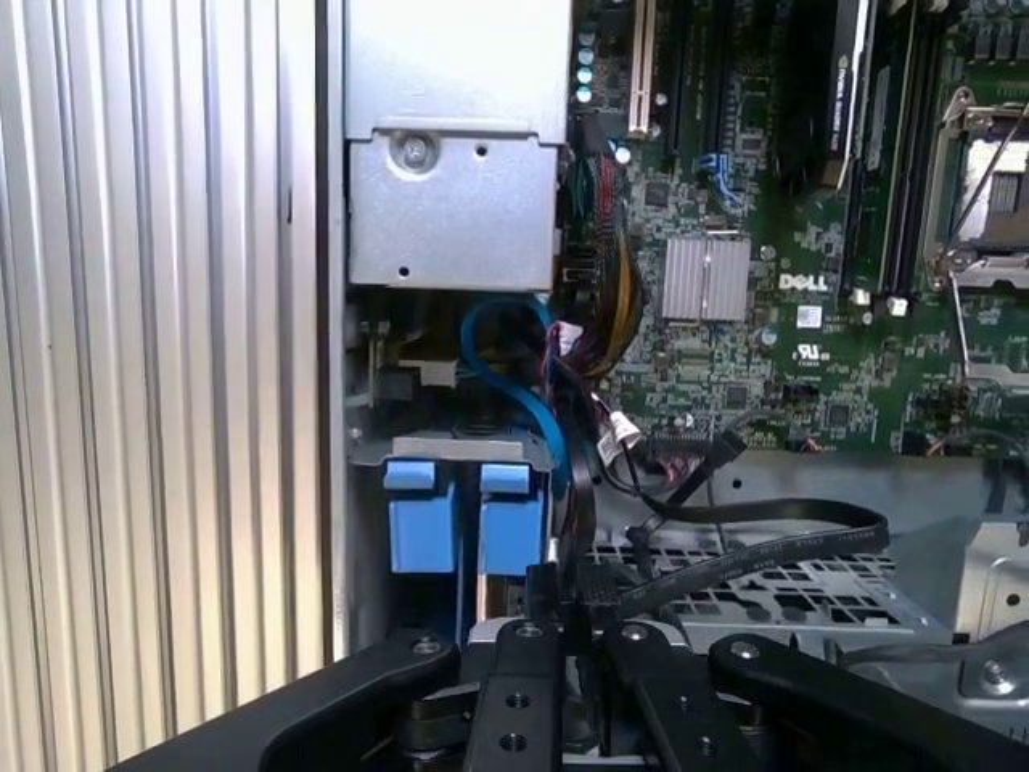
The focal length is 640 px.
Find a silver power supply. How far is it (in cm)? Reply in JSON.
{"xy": [459, 179], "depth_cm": 19.0}
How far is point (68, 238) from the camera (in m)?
0.356
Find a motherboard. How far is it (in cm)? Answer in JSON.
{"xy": [756, 344], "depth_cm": 34.1}
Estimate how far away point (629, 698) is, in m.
0.097
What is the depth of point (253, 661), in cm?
39.6
